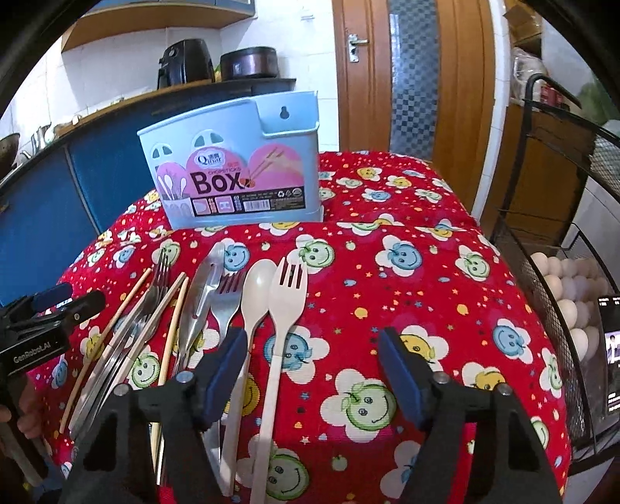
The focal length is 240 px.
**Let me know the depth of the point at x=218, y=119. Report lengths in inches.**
6.5 in.

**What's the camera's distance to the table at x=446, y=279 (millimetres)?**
Around 164 mm.

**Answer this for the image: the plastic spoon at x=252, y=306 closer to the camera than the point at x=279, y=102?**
yep

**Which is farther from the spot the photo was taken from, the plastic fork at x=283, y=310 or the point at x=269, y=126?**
The point at x=269, y=126, I'd say.

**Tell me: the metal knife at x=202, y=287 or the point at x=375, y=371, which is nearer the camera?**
The point at x=375, y=371, it seems.

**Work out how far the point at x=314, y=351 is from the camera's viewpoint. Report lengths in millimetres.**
I'd estimate 136 mm.

